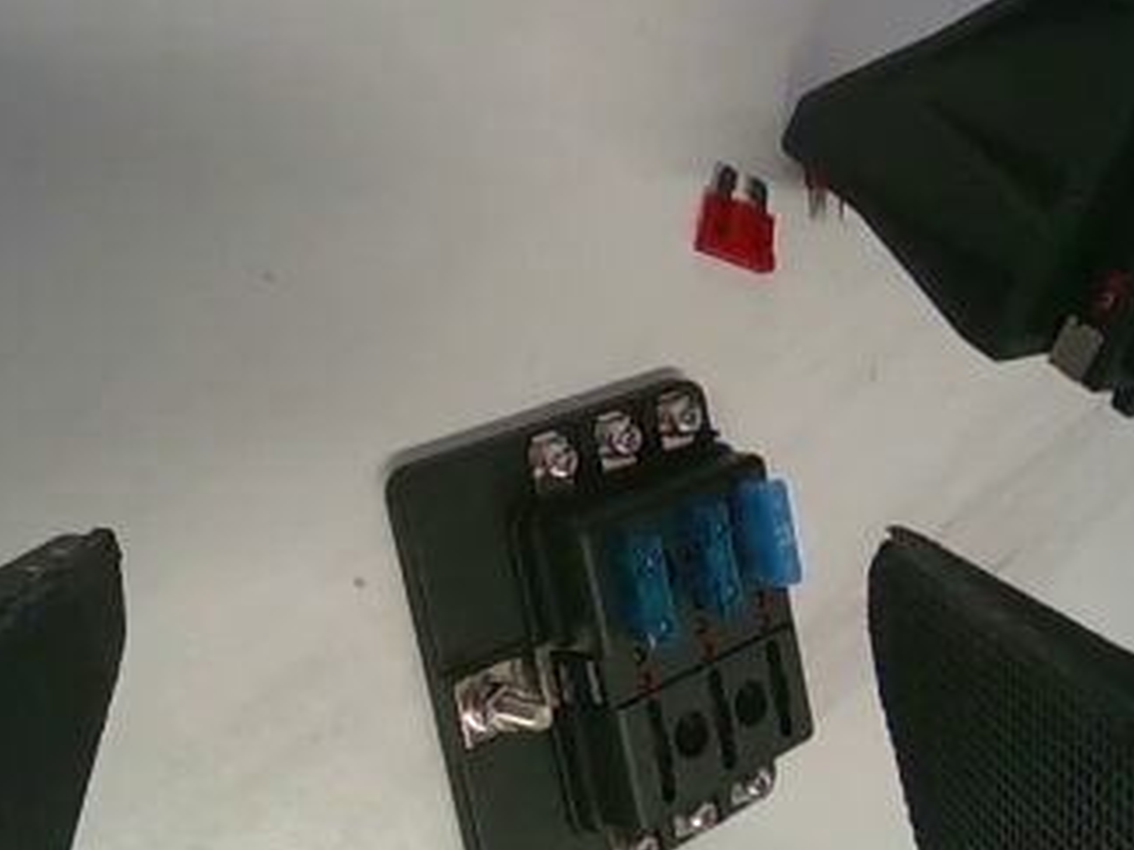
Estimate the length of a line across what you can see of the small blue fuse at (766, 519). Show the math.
Physical size ≈ 1.9 cm
Endpoints: (760, 479), (777, 586)
Apparent size = √((777 − 760)² + (586 − 479)²) = 108 px
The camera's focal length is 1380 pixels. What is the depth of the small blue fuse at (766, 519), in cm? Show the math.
Depth = focal length × physical size / apparent size = 1380 × 1.9 / 108 = 24.3 cm
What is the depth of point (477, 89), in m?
0.242
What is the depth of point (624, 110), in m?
0.262
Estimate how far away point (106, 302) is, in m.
0.204
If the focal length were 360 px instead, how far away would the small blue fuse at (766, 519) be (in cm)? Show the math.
Depth = focal length × physical size / apparent size = 360 × 1.9 / 108 = 6.3 cm
